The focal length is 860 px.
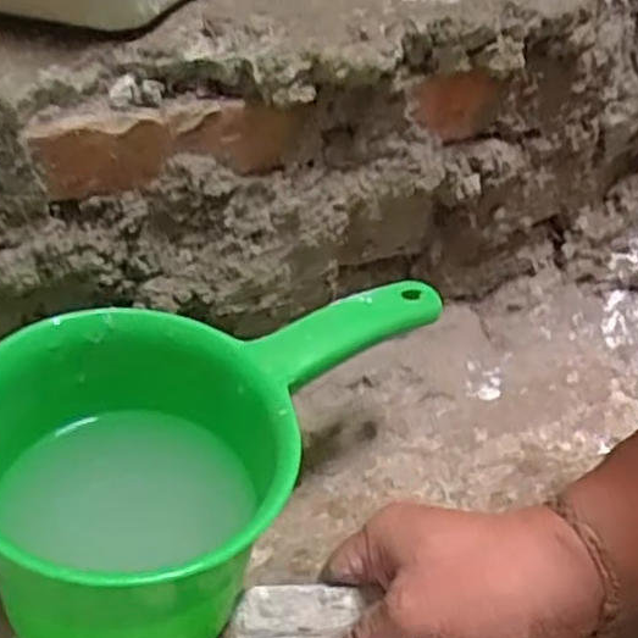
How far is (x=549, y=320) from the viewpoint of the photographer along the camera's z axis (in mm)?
602

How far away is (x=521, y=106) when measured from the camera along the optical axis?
1.646ft

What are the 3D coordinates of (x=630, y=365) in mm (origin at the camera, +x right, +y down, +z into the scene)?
(210, 33, 590)

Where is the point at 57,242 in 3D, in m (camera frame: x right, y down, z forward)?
(-0.129, -0.037, 0.426)

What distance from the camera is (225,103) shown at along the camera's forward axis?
0.42m

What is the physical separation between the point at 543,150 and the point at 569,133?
0.059 ft

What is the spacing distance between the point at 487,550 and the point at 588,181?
0.33 metres

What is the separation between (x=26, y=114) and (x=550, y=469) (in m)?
0.34

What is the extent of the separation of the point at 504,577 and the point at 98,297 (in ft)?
0.83

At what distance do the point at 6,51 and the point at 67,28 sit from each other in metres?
0.03

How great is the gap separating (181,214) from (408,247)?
0.495 ft

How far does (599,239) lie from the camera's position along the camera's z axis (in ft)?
1.97

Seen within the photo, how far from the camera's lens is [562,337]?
0.60m

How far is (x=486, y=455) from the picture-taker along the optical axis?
1.697 ft

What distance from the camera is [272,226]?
0.47m

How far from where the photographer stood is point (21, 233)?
0.42 meters

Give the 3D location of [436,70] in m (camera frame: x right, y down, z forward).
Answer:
(0.061, -0.129, 0.463)

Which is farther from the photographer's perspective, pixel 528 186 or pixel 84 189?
pixel 528 186

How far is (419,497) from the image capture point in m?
0.50

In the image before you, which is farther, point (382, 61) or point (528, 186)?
point (528, 186)
